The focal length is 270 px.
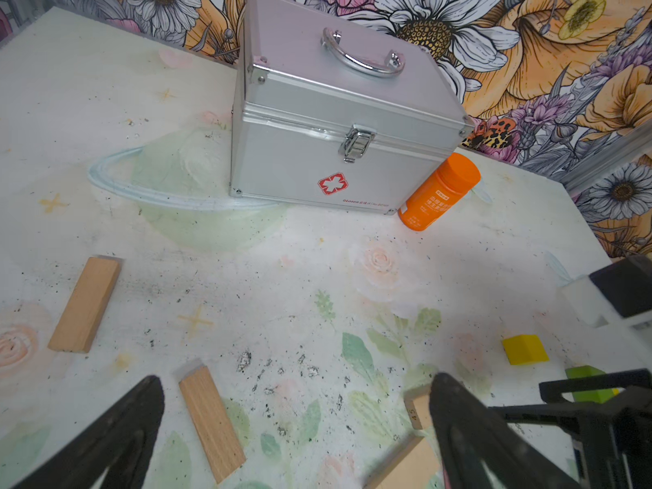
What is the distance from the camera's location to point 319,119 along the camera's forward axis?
0.887 ft

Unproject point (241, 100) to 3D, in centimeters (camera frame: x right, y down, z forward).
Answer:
(-8.5, -13.4, 26.3)

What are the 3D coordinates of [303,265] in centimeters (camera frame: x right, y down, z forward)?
(-2.9, 2.3, 33.7)

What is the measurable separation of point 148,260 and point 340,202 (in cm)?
24.7

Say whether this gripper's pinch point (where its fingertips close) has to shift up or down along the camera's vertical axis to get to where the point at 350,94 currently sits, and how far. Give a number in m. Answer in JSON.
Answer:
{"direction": "up", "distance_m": 0.179}

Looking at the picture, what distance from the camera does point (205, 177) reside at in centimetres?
34.0

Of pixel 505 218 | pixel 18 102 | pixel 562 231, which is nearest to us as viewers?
pixel 18 102

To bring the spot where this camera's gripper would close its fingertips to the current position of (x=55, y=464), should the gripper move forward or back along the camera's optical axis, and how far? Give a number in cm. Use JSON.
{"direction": "back", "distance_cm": 3.9}

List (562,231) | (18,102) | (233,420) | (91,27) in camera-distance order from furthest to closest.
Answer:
(562,231), (91,27), (18,102), (233,420)

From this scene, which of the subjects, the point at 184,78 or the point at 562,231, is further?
the point at 562,231

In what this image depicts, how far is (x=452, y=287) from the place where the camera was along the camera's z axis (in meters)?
0.418

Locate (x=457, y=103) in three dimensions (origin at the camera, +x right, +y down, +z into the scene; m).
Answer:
(0.152, -0.155, 0.333)

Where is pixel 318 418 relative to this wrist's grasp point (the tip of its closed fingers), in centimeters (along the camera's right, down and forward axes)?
(0.1, 10.5, 16.9)

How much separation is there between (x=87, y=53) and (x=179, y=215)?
11.91 inches

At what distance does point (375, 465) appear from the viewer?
0.874ft

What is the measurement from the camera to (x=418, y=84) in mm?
319

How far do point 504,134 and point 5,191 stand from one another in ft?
2.854

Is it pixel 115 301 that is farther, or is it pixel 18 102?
pixel 18 102

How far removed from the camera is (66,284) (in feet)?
0.748

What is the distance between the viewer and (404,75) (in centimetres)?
31.8

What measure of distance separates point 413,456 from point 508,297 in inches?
11.45

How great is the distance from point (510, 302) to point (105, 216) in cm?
55.3

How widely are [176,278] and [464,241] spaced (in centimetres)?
43.7

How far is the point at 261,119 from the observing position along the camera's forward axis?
0.844ft

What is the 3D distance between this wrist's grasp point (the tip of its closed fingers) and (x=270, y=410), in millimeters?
186

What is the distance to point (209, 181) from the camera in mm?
340

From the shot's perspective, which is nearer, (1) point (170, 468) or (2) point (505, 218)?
(1) point (170, 468)
